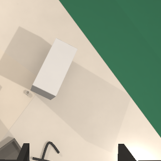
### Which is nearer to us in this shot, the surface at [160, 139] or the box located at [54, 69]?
box located at [54, 69]

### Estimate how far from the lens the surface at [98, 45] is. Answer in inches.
61.3

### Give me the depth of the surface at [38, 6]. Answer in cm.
53.5

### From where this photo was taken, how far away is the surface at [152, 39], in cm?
170.8

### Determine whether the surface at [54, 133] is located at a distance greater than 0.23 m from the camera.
yes

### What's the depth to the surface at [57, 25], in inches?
21.3

